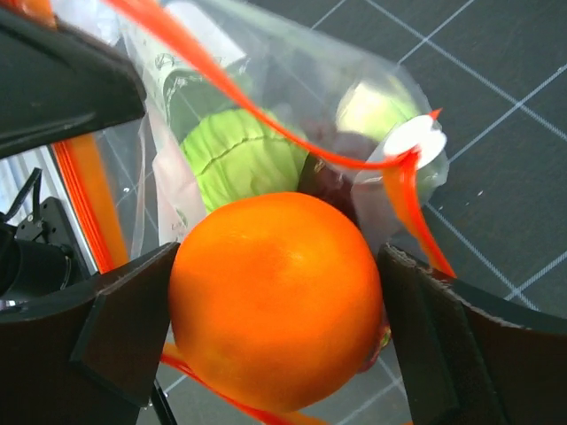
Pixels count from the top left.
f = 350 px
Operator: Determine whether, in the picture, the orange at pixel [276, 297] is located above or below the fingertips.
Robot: below
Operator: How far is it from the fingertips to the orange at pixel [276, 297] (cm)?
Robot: 4.1
